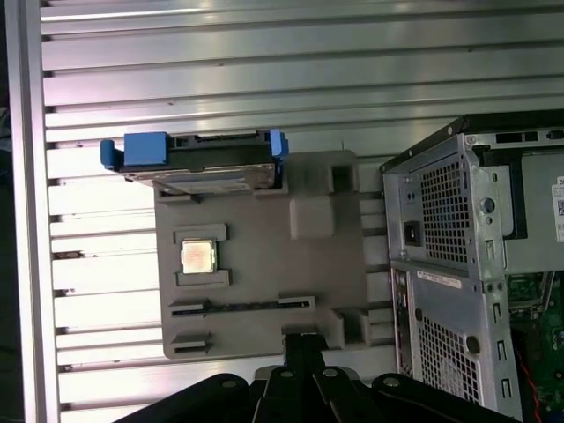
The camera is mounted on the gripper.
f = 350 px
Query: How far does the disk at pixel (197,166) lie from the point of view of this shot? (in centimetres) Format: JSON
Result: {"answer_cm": 22.3}
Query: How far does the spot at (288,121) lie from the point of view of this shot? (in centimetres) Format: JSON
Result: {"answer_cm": 38.4}
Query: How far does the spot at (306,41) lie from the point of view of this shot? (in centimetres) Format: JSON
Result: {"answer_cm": 38.7}
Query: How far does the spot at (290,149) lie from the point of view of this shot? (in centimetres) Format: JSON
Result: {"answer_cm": 38.1}
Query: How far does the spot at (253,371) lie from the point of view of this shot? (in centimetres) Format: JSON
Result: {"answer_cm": 36.7}
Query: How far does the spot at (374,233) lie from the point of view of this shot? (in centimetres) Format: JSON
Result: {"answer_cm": 38.2}
